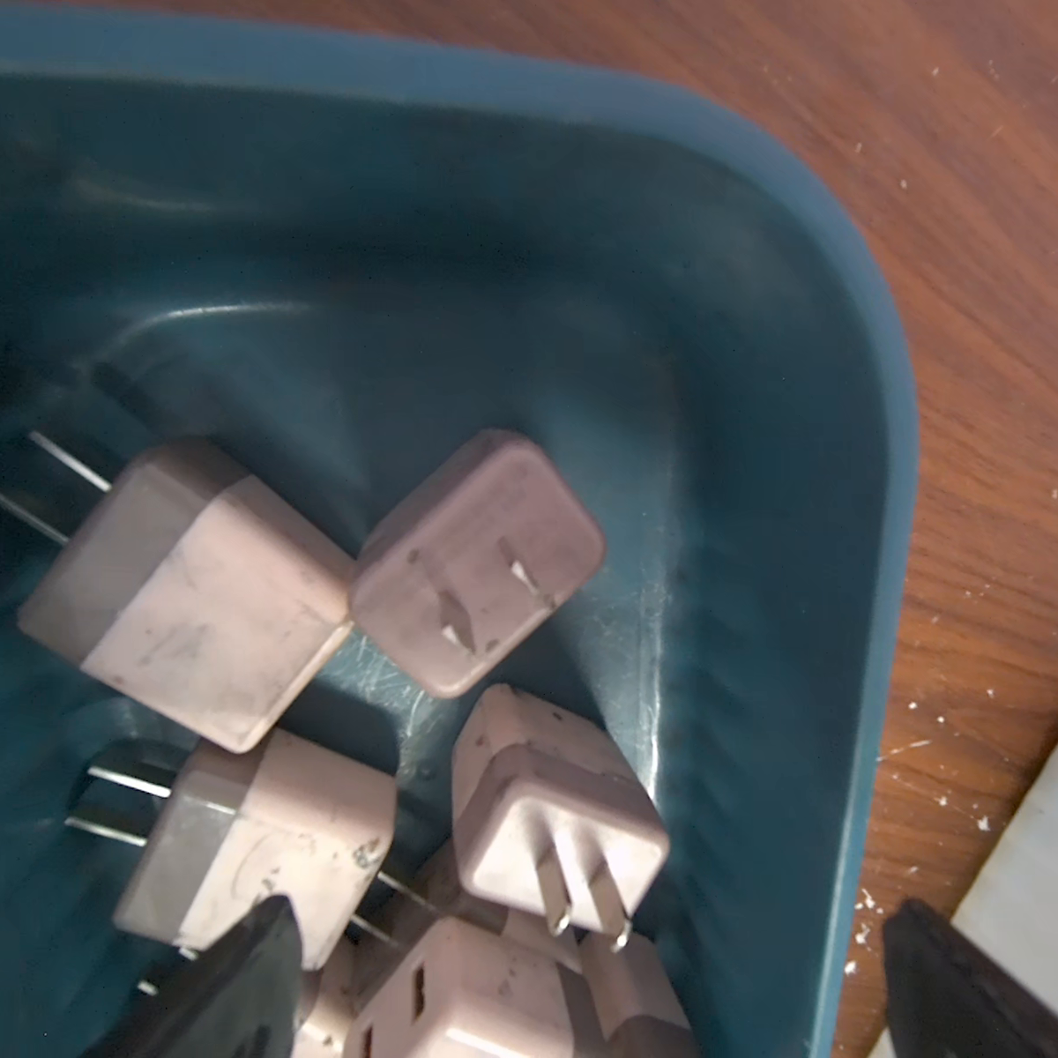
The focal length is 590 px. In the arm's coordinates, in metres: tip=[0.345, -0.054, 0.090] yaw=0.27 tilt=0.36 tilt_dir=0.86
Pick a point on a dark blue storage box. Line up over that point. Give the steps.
Dark blue storage box: pixel (792, 458)
Going straight down, the gripper lands at: (550, 793)
Gap right in the picture ≈ 0.046 m
Gap up in the picture ≈ 0.059 m
Picture right, in the arm's axes = (cos(yaw), sin(yaw)) = (cos(0.27), sin(0.27)) = (0.964, 0.267)
Picture up, in the arm's axes = (-sin(yaw), cos(yaw)) = (-0.267, 0.964)
Move = gap right × picture right + gap up × picture up = 0.046 × (0.964, 0.267) + 0.059 × (-0.267, 0.964) = (0.029, 0.069) m
Target = tip + move = (0.345, -0.054) + (0.029, 0.069) = (0.374, 0.015) m
Length of the move = √(0.029² + 0.069²) = 0.075 m
Lined up to begin with (within 0.02 m)? 0.075 ≥ 0.02, so no
